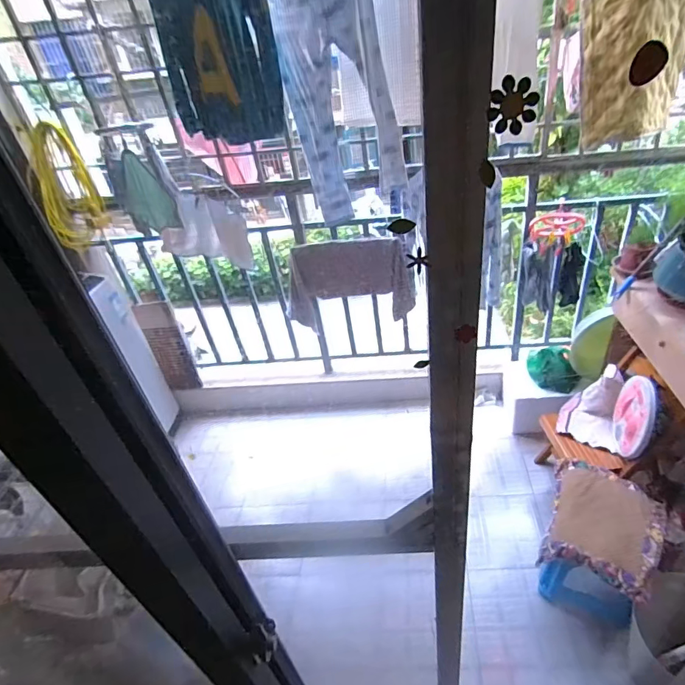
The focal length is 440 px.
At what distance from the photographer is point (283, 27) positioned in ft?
5.207

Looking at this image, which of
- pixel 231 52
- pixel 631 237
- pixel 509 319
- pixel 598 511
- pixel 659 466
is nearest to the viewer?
pixel 598 511

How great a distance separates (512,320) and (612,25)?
3.996ft

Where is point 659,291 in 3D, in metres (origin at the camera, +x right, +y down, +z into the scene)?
(1.117, -0.174, 1.445)

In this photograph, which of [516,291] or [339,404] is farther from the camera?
[339,404]

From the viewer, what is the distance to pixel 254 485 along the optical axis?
2.337 m

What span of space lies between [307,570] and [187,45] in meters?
1.972

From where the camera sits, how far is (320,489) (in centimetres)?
214.2

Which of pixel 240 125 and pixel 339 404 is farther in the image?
pixel 339 404

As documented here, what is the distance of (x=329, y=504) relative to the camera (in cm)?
205.9

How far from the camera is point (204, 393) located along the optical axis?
8.731 ft

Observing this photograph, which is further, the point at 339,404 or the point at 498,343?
the point at 339,404

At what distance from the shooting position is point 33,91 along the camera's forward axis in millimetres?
2113

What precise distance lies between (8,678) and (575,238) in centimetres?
225.3

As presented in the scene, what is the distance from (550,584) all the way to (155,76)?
2389mm

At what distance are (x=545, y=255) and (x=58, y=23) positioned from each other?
2.110 metres

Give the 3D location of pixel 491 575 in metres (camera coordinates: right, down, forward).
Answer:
(0.555, 0.871, 1.540)

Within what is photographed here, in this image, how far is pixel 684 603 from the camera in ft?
3.770

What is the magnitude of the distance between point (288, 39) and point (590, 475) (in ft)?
5.875

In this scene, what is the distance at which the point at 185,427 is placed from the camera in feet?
8.956

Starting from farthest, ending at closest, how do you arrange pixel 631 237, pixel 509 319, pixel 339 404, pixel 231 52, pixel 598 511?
pixel 339 404 > pixel 509 319 > pixel 631 237 > pixel 231 52 > pixel 598 511

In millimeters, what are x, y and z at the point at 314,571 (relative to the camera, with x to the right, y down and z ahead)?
(-103, 900, 1691)

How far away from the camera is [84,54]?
1.914 meters
